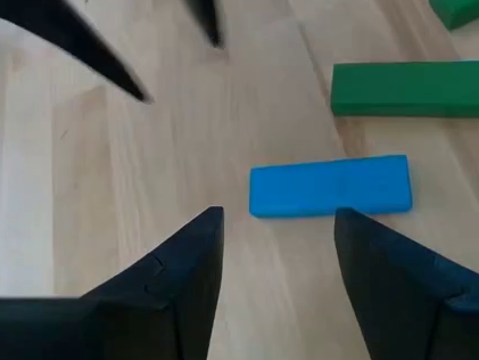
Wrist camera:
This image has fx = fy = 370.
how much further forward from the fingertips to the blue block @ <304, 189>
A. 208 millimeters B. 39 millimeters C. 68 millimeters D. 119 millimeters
C. 68 millimeters
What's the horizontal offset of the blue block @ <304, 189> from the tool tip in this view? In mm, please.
18 millimeters right
